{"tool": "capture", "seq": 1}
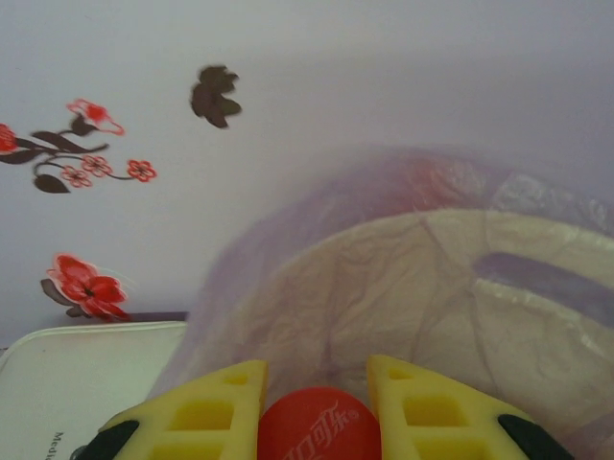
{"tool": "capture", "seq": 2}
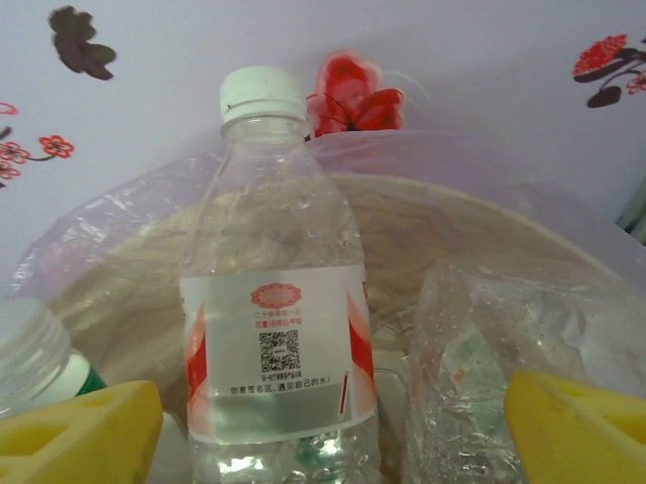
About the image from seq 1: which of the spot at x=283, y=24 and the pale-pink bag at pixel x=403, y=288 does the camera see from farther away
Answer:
the pale-pink bag at pixel x=403, y=288
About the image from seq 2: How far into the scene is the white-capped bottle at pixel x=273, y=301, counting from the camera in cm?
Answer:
roughly 11.7 centimetres
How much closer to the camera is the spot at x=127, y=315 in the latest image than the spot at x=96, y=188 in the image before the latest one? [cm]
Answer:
11.8 centimetres
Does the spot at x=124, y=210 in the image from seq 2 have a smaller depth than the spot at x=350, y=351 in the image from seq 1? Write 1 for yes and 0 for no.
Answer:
1
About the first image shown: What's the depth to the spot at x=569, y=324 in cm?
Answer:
roughly 21.8 centimetres
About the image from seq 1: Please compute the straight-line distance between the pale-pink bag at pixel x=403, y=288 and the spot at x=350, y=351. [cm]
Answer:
roughly 6.7 centimetres
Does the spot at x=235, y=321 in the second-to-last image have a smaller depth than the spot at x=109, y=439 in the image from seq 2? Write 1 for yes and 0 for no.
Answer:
0
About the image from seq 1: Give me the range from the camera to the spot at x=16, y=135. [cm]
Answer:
roughly 25.6 centimetres
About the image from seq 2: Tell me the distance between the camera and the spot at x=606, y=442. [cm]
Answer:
roughly 6.2 centimetres
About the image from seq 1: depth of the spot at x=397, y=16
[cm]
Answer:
roughly 19.8 centimetres
